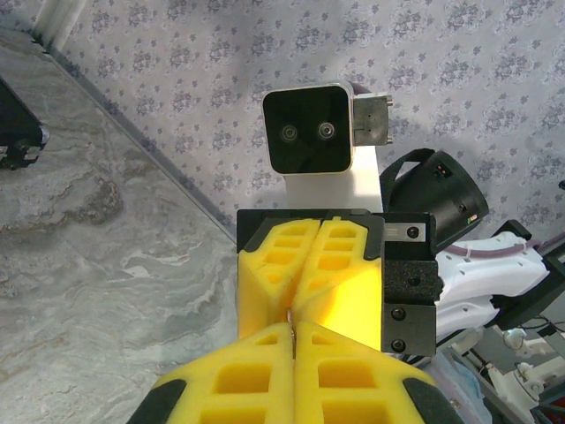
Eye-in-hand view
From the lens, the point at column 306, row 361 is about 7 cm away.
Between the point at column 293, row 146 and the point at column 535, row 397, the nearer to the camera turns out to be the point at column 293, row 146.
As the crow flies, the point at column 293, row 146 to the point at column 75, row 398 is 31 cm.
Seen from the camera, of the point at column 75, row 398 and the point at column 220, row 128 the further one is the point at column 220, row 128.
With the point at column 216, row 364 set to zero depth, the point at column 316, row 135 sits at 9 cm.
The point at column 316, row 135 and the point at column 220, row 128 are 54 cm apart.
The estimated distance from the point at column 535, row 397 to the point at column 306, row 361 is 148 cm.
